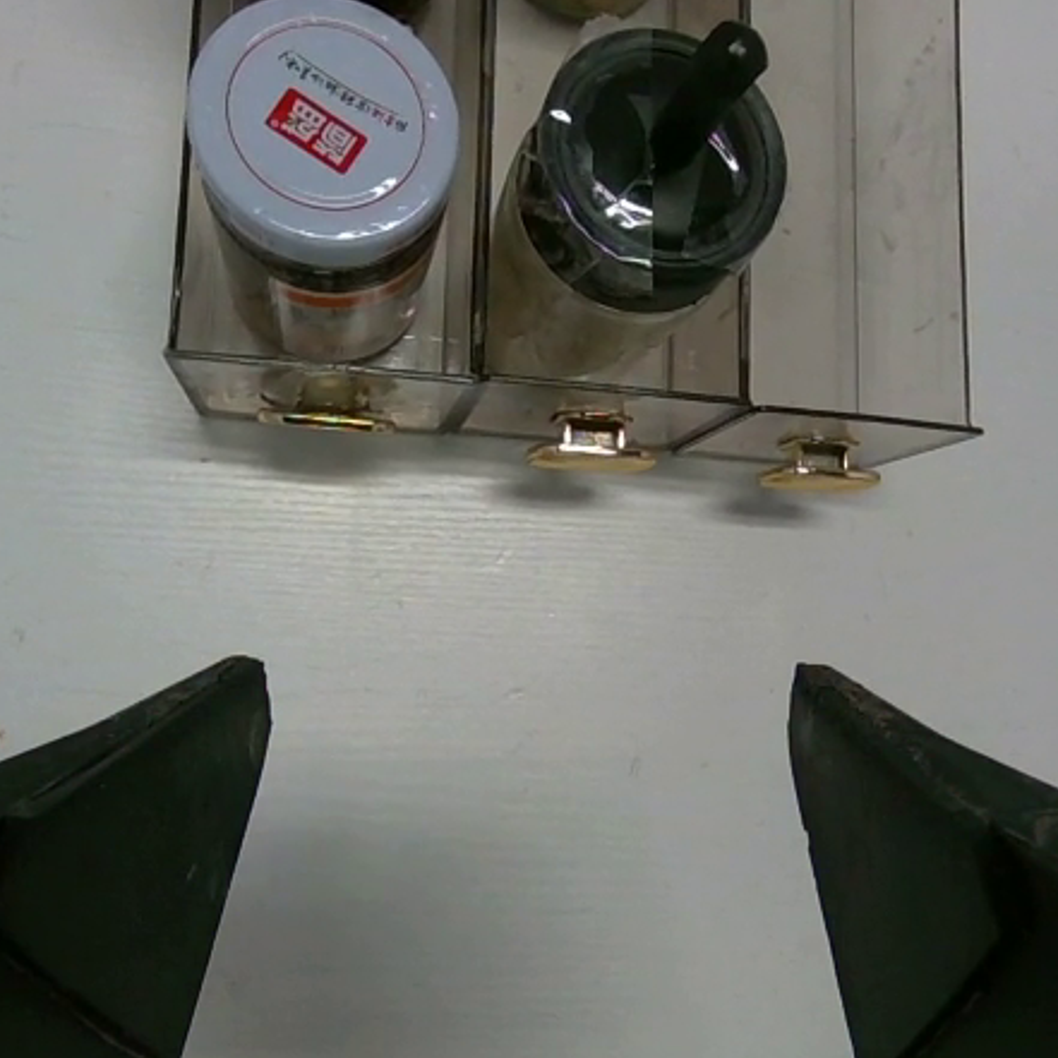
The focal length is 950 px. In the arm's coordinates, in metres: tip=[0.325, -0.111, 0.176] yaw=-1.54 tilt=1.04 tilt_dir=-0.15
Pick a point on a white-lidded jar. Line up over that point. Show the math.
White-lidded jar: pixel (322, 111)
Going straight down, the gripper lands at: (396, 690)
Gap right in the picture ≈ -0.033 m
Gap up in the picture ≈ 0.130 m
Picture right, in the arm's axes = (cos(yaw), sin(yaw)) = (cos(-1.54), sin(-1.54)) = (0.031, -1.000)
Picture up, in the arm's axes = (-sin(yaw), cos(yaw)) = (1.000, 0.031)
Move = gap right * picture right + gap up * picture up = -0.033 * (0.031, -1.000) + 0.130 * (1.000, 0.031) = (0.129, 0.037) m
New position = tip + move = (0.325, -0.111) + (0.129, 0.037) = (0.454, -0.074) m
Length of the move = sqrt(0.129^2 + 0.037^2) = 0.134 m
Already lined up (within 0.02 m)? 0.134 >= 0.02, so no
